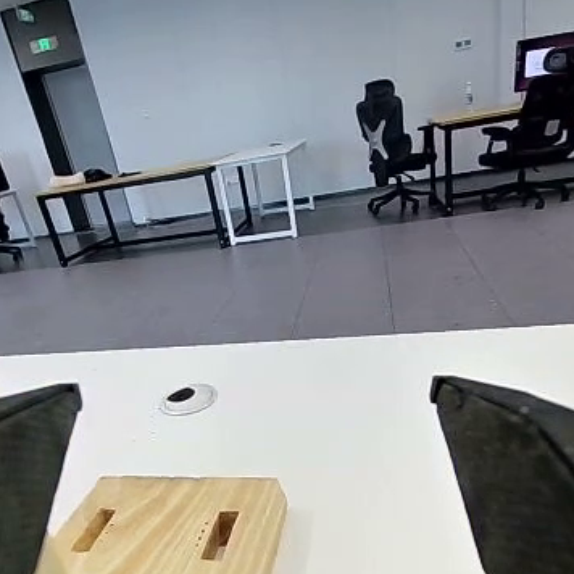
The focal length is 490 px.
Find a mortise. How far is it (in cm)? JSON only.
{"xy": [215, 550], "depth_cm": 26.1}
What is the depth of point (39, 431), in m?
0.083
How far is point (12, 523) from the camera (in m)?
0.074
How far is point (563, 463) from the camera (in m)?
0.062
